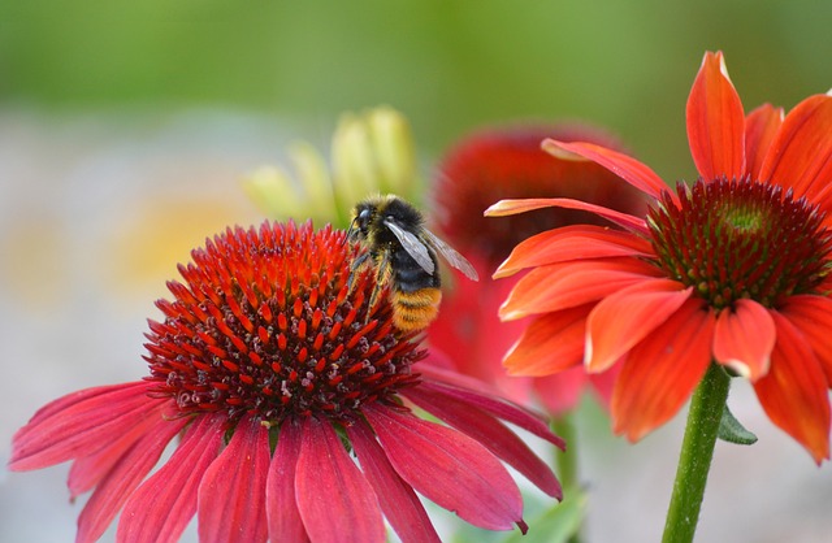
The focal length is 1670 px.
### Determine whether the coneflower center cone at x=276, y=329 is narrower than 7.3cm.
yes

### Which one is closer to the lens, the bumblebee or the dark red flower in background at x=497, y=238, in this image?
the bumblebee

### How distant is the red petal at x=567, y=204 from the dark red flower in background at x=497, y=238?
9.4cm

